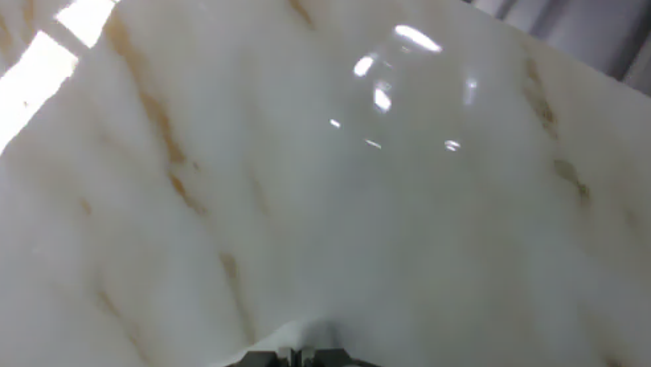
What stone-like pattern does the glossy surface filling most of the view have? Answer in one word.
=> Marble
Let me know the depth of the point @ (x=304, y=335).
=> Approximately 26.7 centimeters.
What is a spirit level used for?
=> It is used to check whether a surface is perfectly horizontal or vertical.
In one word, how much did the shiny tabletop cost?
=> Unknown
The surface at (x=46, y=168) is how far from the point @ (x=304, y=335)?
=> Approximately 14.9 centimeters.
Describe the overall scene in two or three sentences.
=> A pale, polished surface with brownish veins fills nearly the whole view, reflecting several bright lights. Dark gripper tips show at the bottom edge, next to a whitish shape that is hard to make out. A greyish ribbed area is visible beyond the surface in the top right corner.
